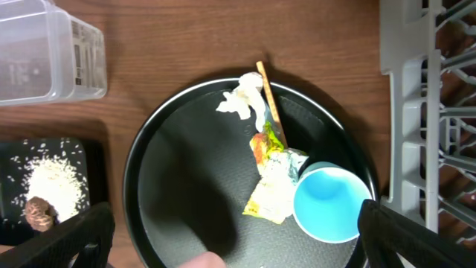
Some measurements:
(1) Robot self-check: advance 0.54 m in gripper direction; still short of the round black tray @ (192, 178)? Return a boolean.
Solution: false
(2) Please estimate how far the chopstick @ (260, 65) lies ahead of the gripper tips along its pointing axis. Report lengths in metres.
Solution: about 0.236 m
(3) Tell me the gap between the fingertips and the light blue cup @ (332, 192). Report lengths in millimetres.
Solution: about 250 mm
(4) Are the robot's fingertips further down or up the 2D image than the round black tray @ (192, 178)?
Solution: down
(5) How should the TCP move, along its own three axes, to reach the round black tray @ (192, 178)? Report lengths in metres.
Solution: left 0.067 m, then down 0.142 m, then forward 0.231 m
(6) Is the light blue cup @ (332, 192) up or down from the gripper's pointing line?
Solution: down
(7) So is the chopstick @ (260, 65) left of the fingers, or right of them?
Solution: right
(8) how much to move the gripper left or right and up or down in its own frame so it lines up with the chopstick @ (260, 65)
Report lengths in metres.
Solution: right 0.029 m, then up 0.022 m
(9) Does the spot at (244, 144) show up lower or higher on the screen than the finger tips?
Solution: higher
